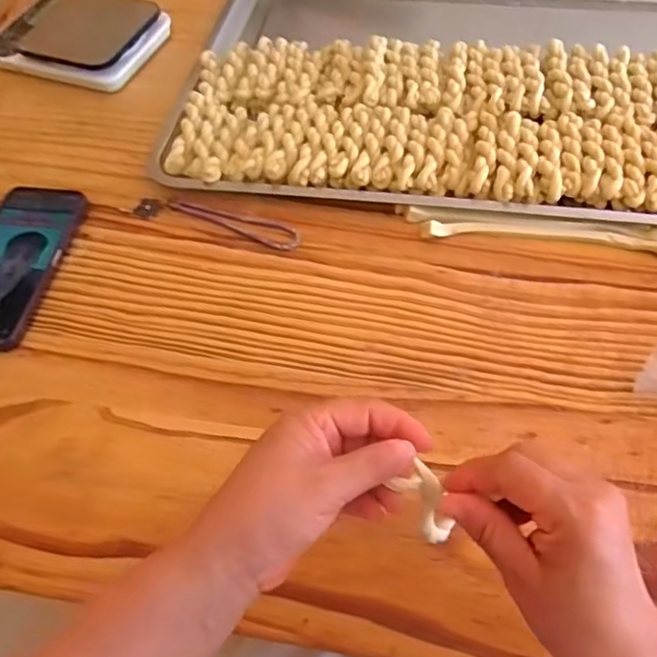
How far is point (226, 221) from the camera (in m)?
0.53
